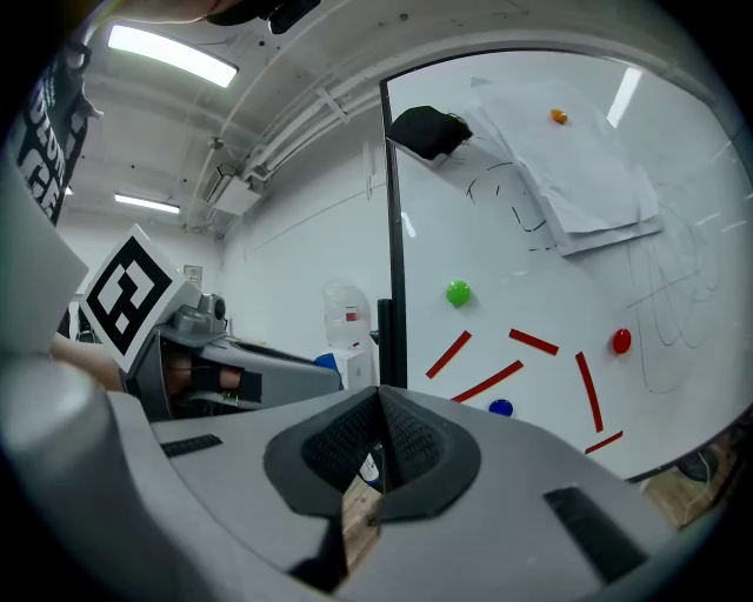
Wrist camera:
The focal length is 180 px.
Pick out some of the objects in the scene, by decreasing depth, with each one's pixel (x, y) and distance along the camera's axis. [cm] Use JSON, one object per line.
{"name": "white box", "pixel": [354, 367], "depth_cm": 115.5}
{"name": "green round magnet", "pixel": [458, 292], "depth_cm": 20.1}
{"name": "blue round magnet", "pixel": [502, 407], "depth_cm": 16.9}

